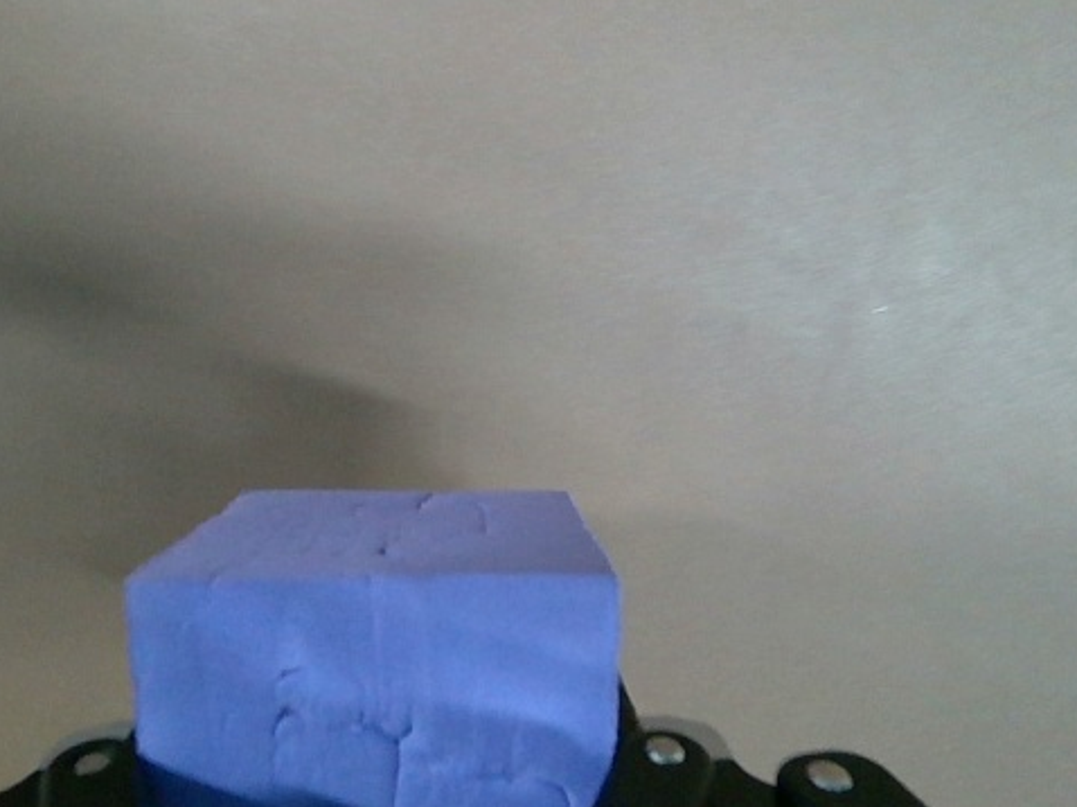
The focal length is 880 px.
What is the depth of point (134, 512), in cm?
25.6
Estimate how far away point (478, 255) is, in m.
0.239
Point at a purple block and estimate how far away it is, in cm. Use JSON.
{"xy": [388, 657], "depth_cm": 10.1}
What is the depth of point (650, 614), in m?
0.244
